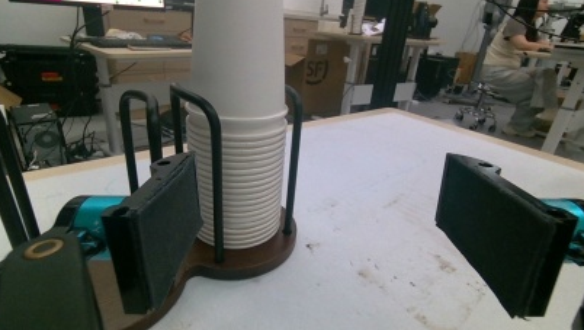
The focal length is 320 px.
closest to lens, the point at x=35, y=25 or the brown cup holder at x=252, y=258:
brown cup holder at x=252, y=258
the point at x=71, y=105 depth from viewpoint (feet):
8
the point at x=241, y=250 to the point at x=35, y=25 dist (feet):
9
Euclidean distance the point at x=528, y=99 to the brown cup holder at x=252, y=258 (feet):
11
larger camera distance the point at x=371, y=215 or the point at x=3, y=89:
point at x=3, y=89
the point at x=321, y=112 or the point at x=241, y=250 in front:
point at x=241, y=250
